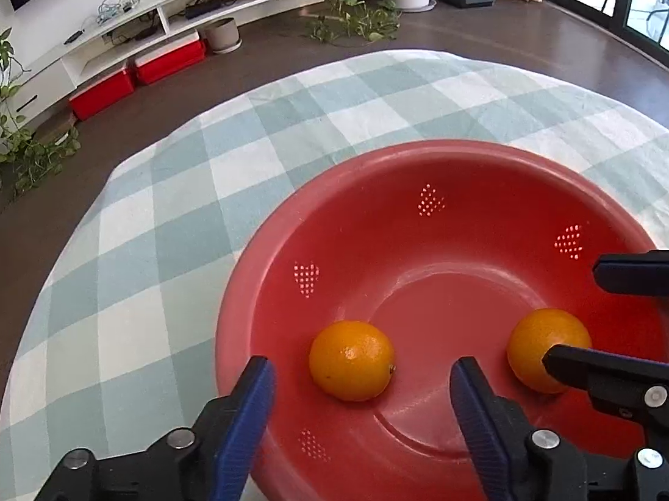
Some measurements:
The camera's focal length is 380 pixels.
the orange located at (350, 358), width 1.4 in.
Which of the red colander bowl or the orange located at (350, 358) is the shorter distance from the camera? The orange.
Please estimate how far the orange located at (350, 358) lies from the red colander bowl located at (435, 243). 3.4 in.
